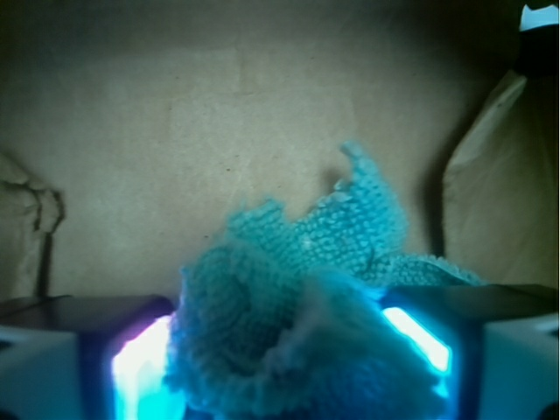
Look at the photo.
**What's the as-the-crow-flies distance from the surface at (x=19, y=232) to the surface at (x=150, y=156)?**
approx. 0.03 m

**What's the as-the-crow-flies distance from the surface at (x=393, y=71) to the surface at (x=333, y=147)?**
approx. 0.03 m

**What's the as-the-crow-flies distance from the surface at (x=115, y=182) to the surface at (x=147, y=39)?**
approx. 0.04 m

